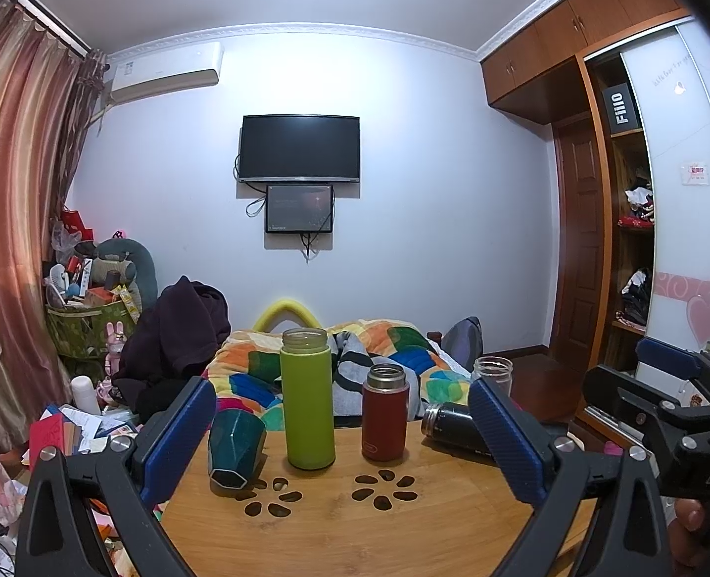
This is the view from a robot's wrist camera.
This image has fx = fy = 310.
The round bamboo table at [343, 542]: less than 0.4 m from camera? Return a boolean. True
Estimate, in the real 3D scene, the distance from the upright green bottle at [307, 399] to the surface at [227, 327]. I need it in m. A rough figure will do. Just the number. 0.85
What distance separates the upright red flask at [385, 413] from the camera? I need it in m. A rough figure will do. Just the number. 0.36
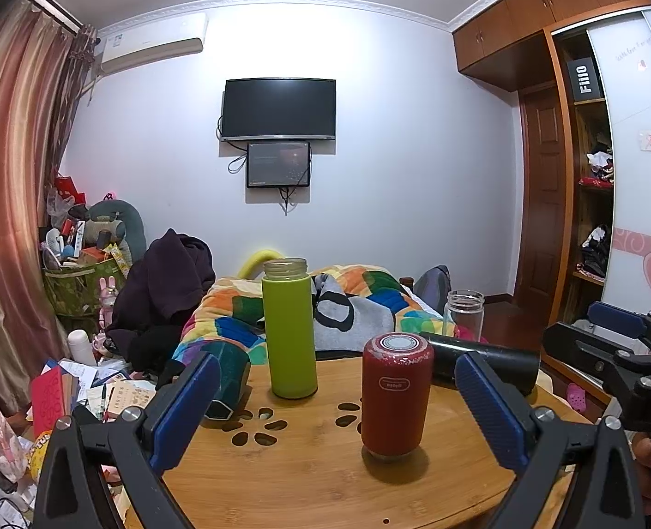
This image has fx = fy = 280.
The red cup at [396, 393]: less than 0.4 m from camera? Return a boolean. True
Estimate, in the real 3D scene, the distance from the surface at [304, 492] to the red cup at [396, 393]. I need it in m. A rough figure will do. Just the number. 0.13
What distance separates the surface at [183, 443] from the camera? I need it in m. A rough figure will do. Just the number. 0.07
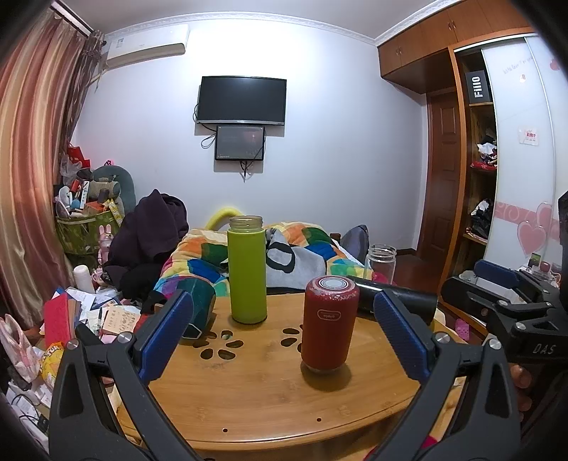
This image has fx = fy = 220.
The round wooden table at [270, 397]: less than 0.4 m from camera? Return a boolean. True
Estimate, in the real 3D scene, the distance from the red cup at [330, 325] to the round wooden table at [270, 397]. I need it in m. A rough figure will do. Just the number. 0.12
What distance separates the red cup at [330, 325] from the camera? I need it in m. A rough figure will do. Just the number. 0.21
